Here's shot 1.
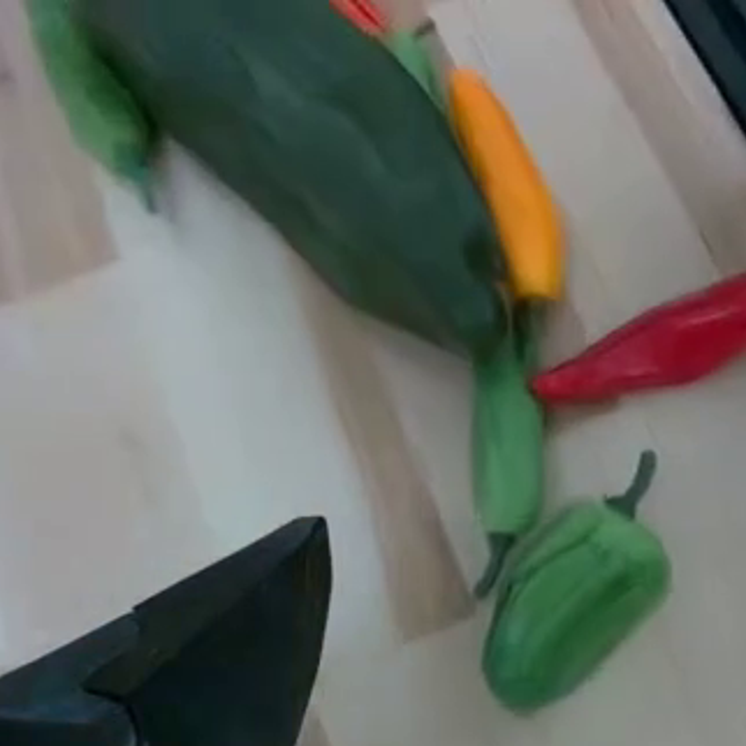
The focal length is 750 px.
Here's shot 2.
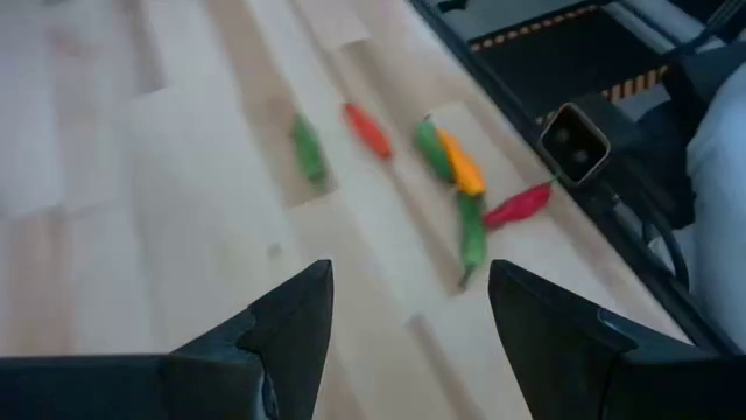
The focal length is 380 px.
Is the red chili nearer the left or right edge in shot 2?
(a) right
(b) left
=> (a)
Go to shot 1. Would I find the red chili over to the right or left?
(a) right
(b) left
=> (a)
